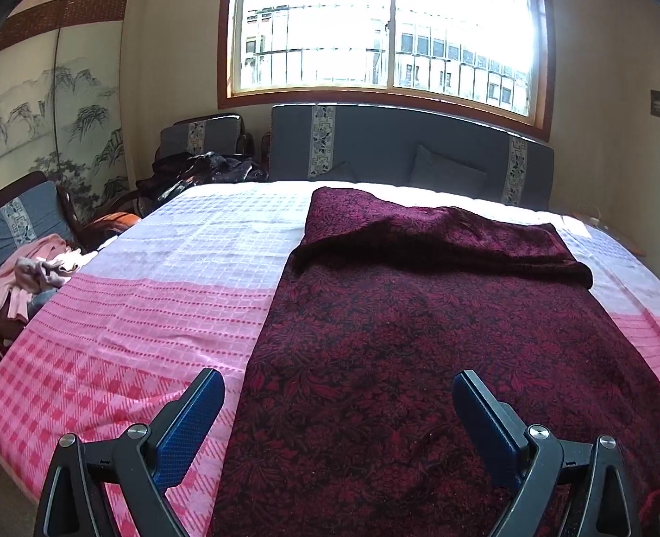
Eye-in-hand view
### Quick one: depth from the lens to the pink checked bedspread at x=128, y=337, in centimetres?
23.5 centimetres

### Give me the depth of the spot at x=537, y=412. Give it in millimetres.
149 millimetres

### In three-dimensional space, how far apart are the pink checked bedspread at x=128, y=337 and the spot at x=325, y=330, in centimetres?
20.5 centimetres

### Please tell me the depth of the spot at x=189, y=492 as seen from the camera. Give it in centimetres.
12.0 centimetres

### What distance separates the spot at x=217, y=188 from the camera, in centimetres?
67.4 centimetres

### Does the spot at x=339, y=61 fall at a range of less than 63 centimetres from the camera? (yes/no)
No

